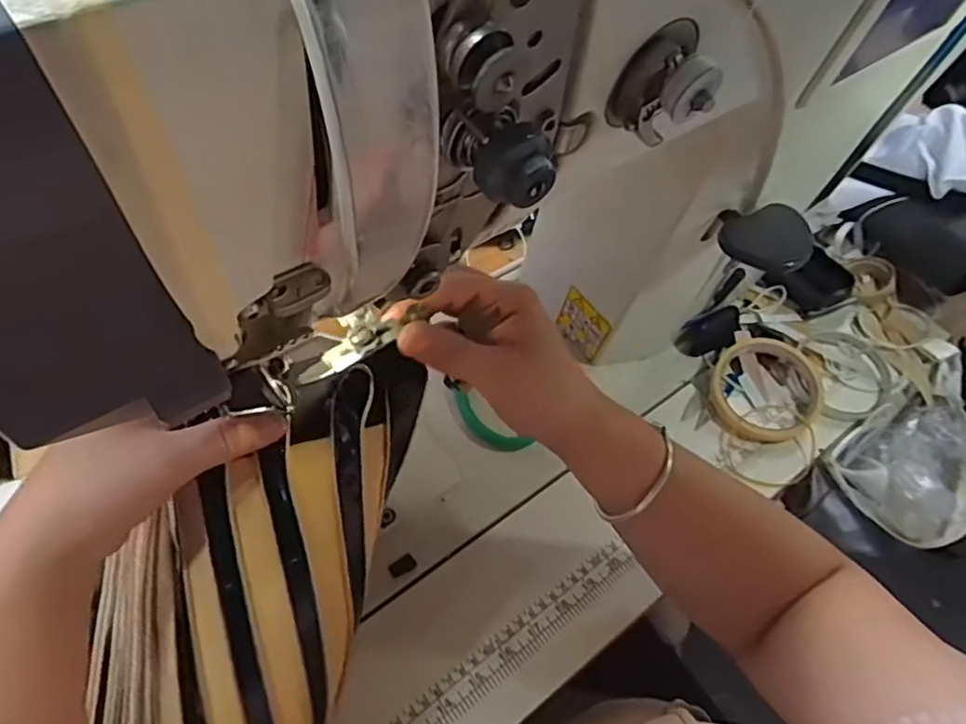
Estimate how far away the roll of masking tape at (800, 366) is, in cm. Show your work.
Edges: (709, 390), (822, 390)
Actual size ≈ 9.6 cm
Size in pixels = 822 - 709 = 113 px
Focal length ≈ 670 px
Depth = focal length * actual size / size in pixels = 670 * 9.6 / 113 = 56.9 cm
